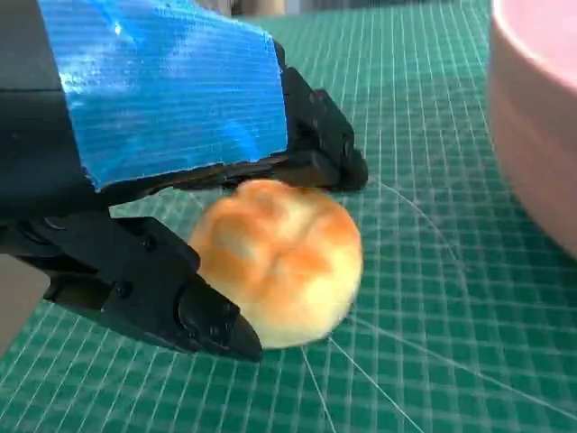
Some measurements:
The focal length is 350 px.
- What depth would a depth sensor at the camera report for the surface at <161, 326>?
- 8.3 centimeters
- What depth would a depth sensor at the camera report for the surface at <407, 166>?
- 21.2 centimeters
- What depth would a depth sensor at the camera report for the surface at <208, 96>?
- 6.8 centimeters
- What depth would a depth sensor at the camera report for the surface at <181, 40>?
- 6.3 centimeters
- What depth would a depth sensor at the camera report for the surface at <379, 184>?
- 20.5 centimeters
